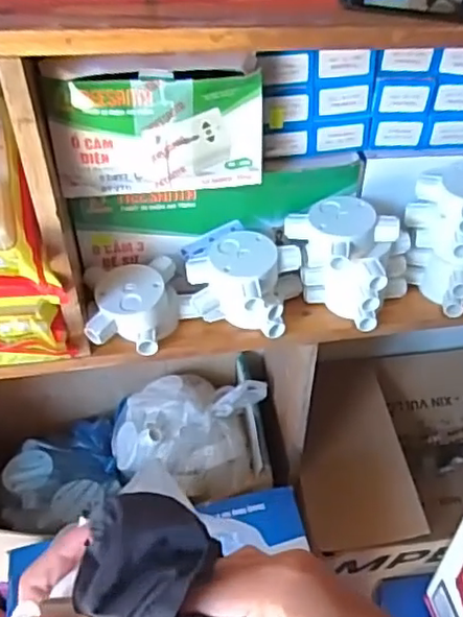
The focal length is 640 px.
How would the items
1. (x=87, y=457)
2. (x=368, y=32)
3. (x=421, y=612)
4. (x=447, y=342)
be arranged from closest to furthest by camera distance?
(x=368, y=32) < (x=421, y=612) < (x=87, y=457) < (x=447, y=342)

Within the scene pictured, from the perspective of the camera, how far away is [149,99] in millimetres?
507

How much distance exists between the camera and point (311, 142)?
611 mm

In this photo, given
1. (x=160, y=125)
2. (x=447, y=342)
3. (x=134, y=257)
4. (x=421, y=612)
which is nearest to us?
(x=160, y=125)

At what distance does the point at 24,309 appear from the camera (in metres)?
0.57

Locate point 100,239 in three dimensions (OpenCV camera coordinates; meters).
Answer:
(-0.125, -0.066, 0.640)

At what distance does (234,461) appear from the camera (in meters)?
0.86

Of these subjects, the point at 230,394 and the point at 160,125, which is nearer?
the point at 160,125

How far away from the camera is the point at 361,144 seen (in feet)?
2.04

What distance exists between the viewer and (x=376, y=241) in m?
0.62

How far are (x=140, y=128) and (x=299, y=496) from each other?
1.727 feet

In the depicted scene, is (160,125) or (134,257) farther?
(134,257)

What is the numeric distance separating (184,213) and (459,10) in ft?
0.97

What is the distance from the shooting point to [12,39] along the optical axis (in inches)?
17.02

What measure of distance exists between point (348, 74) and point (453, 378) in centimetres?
58.5

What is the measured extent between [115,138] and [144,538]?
35.2cm

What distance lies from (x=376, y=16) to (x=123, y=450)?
61.5 centimetres

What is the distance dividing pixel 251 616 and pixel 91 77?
386mm

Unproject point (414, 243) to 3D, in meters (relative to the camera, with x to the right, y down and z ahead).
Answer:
(0.194, -0.068, 0.668)

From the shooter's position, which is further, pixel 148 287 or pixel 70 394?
pixel 70 394

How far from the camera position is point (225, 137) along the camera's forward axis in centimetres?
55.2

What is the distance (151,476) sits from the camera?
631 millimetres

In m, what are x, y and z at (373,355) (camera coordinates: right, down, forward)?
(0.224, 0.074, 0.990)
